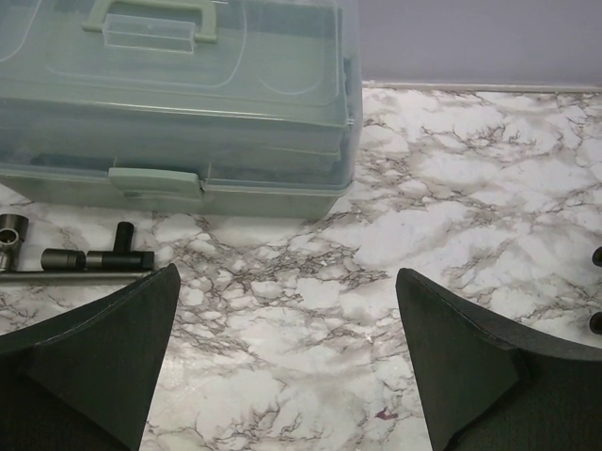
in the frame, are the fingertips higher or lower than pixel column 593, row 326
Higher.
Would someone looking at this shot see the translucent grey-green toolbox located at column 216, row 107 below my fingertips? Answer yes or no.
No.
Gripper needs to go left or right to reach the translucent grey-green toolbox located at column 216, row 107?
left
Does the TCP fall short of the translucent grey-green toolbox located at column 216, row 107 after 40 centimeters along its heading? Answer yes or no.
No.
